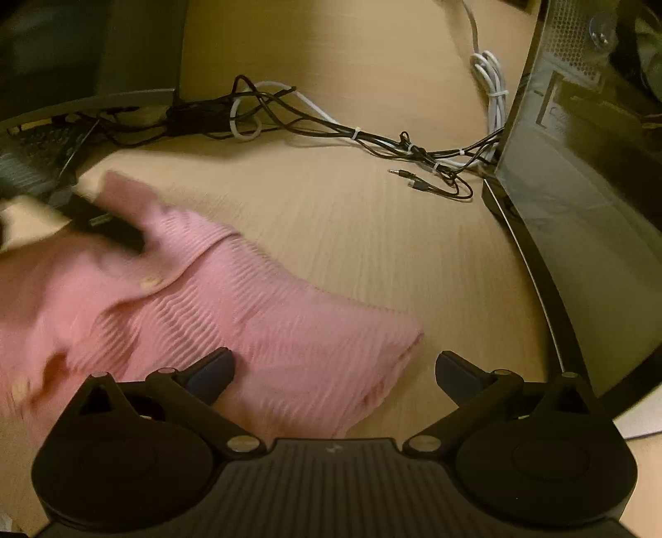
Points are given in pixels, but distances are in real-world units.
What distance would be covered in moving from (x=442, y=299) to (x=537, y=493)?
0.189 metres

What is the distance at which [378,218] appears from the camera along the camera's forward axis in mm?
283

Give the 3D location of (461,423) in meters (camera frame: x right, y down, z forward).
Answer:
(0.030, 0.034, 0.063)

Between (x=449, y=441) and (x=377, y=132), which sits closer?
(x=449, y=441)

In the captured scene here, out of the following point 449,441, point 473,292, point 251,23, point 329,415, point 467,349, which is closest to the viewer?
point 449,441

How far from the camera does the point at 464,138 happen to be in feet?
1.294

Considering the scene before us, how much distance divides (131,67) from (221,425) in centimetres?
33.3

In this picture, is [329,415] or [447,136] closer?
[329,415]

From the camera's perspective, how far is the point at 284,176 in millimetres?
317

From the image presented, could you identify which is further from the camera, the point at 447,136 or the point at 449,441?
the point at 447,136

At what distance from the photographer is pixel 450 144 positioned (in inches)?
15.97

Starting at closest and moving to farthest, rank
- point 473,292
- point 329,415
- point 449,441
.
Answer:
point 449,441 → point 329,415 → point 473,292

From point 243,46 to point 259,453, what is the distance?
0.490 metres

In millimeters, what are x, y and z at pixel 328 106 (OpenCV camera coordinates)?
(-7, -245, 403)

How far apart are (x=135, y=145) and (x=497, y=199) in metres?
0.482

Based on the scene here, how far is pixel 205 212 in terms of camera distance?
0.252 m

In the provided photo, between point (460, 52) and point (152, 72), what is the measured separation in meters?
0.379

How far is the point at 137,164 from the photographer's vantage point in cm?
31.0

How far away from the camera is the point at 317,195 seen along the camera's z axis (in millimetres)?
295

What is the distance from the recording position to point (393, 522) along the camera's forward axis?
37mm

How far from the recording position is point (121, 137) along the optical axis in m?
0.361

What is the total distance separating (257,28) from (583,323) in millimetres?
509

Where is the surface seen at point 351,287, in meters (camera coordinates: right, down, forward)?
(0.012, 0.007, 0.214)
